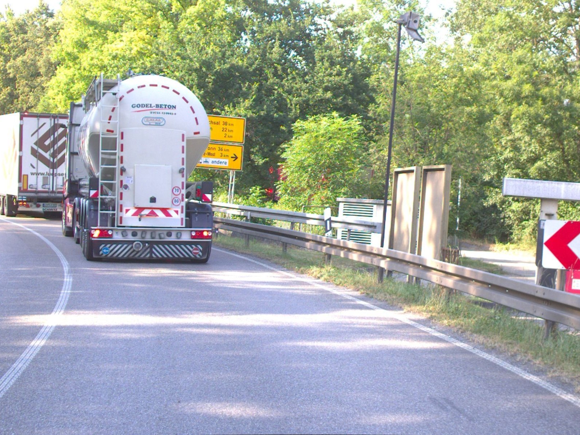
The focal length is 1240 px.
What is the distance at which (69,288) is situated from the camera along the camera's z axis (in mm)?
17973

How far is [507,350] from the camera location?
473 inches

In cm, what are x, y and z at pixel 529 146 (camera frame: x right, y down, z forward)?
(1049, -308, 5440)

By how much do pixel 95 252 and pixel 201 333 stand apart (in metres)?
14.6

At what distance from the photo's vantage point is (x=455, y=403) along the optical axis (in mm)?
9047

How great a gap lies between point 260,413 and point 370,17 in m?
50.8

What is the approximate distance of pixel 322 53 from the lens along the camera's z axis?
56.2 meters

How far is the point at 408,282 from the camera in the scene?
68.1 ft

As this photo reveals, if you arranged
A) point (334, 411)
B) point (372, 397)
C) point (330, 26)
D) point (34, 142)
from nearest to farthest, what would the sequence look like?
point (334, 411) < point (372, 397) < point (34, 142) < point (330, 26)

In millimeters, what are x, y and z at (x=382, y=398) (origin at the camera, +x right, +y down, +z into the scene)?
(689, 1331, 9213)

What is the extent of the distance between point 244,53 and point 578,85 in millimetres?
16002

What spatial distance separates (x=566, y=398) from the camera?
933 cm

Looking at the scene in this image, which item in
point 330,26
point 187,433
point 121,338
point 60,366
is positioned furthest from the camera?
point 330,26

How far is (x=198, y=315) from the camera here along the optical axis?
1464 centimetres

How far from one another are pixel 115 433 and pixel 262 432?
92cm

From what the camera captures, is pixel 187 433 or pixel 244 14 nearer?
pixel 187 433

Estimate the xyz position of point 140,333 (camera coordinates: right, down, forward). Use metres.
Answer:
(-1.55, 1.19, 12.82)

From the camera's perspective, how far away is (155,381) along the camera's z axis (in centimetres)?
986

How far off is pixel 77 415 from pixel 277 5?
51.0 metres

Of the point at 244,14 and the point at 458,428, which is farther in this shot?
the point at 244,14

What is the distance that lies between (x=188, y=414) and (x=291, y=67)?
1864 inches

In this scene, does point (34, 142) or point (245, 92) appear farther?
point (245, 92)

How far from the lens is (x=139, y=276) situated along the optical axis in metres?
21.0
